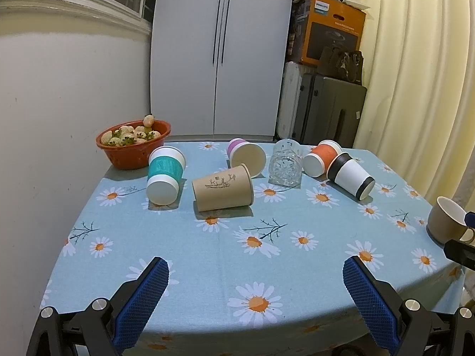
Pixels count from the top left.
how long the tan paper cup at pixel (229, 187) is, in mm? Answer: 89
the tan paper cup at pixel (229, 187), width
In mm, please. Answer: 57
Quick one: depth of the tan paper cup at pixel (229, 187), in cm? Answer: 33.1
